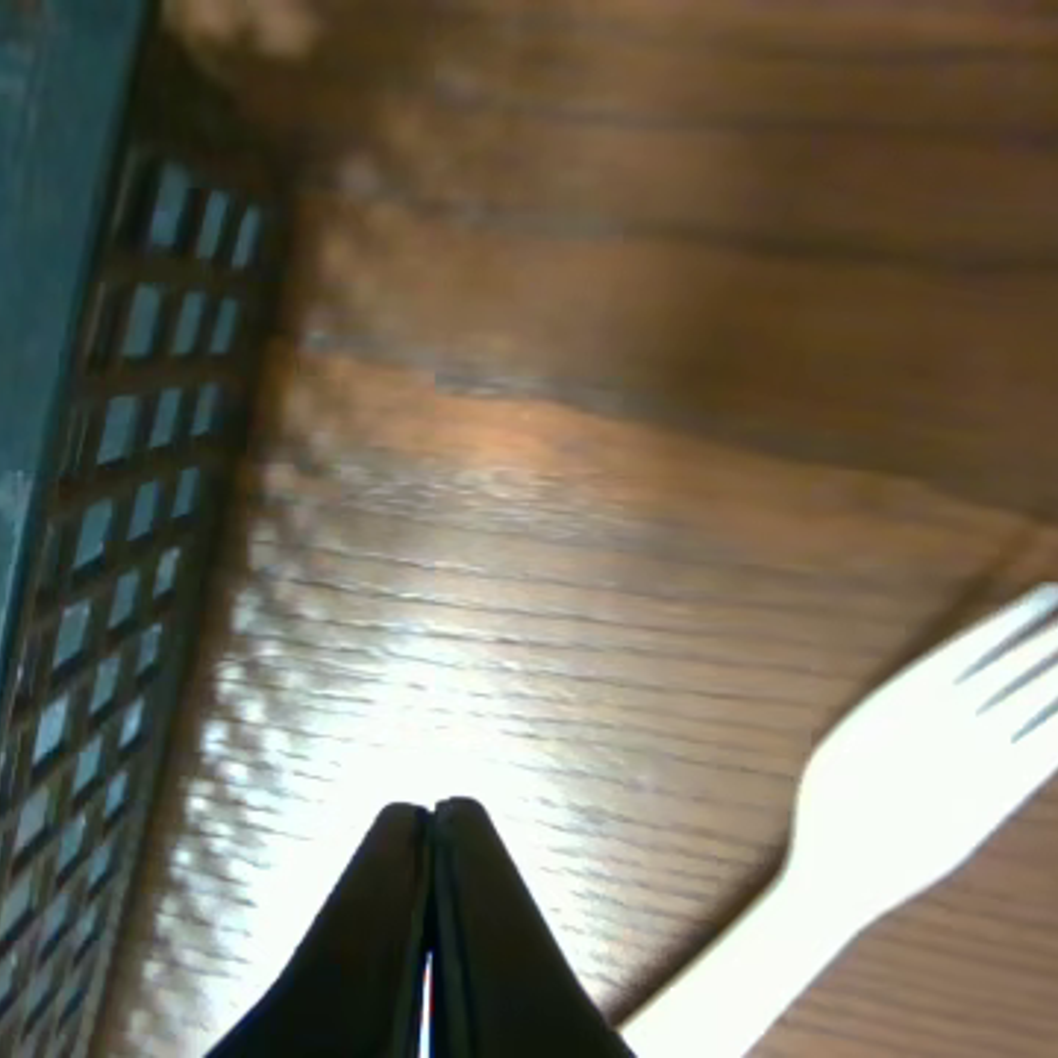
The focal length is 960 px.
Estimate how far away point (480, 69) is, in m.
0.143
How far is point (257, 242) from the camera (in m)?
0.144
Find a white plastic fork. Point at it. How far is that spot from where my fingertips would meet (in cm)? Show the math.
Where the fingertips would meet: pixel (424, 875), depth ≈ 9.5 cm
White plastic fork: pixel (974, 724), depth ≈ 14.5 cm
Ahead = object depth - fingertip depth = 14.5 - 9.5 = 5.0 cm
Right of the fingertips ≈ 8.4 cm
Down from the fingertips ≈ -0.4 cm
Straight-line distance = √(ahead² + right² + down²) = √(5.0² + 8.4² + (-0.4)²) = 9.8 cm
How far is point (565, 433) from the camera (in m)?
0.150
